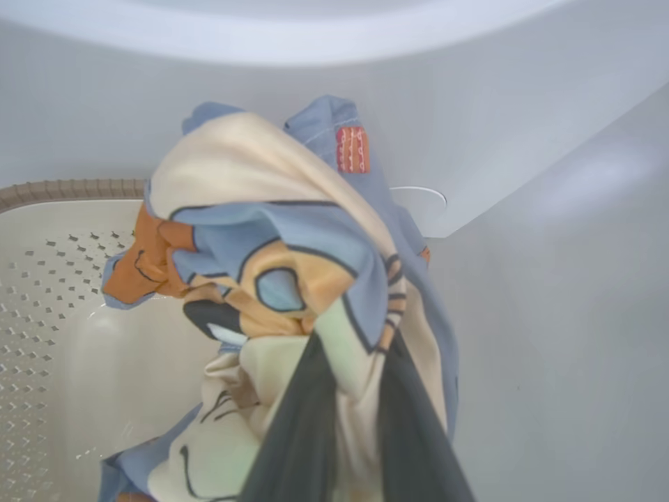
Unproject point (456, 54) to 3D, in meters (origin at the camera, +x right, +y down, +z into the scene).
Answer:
(0.061, -0.098, 0.161)

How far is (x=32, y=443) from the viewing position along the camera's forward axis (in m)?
0.255

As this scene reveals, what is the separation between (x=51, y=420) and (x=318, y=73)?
1.054 ft

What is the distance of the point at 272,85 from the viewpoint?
0.577 feet

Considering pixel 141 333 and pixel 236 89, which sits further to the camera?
pixel 141 333

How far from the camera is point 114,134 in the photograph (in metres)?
0.188

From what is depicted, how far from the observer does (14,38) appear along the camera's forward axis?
0.139m

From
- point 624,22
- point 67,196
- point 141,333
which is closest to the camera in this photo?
point 624,22

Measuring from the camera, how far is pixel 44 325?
27.1 centimetres

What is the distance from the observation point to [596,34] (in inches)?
5.90

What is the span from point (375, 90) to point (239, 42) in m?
0.071

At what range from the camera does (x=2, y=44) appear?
13.9cm

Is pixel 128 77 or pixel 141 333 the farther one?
pixel 141 333

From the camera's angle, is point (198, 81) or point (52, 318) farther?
point (52, 318)

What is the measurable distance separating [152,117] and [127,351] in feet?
0.736

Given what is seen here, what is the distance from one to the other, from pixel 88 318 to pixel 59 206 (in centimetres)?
13.3

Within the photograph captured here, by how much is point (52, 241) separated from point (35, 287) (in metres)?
0.042

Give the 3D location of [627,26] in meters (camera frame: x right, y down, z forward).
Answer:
(0.145, -0.111, 0.146)

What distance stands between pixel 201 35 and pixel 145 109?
5.1cm

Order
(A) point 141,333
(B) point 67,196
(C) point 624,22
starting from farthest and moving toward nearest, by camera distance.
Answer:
(A) point 141,333 > (B) point 67,196 > (C) point 624,22

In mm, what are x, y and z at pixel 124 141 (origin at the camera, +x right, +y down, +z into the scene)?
(-116, -60, 194)

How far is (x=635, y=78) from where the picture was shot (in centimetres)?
18.0

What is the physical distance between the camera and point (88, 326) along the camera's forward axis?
1.002 ft
